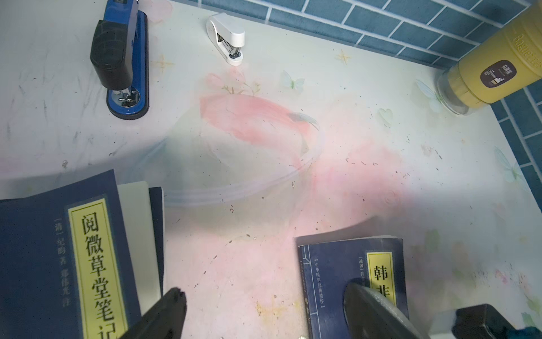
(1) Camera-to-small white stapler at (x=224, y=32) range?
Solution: 25.6 centimeters
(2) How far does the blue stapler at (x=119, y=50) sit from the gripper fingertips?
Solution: 23.3 centimeters
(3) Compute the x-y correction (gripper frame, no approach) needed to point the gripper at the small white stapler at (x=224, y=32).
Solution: 5.4 centimeters left / 14.0 centimeters up
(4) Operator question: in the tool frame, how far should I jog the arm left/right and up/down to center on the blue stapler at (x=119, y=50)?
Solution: 13.8 centimeters left / 11.1 centimeters up
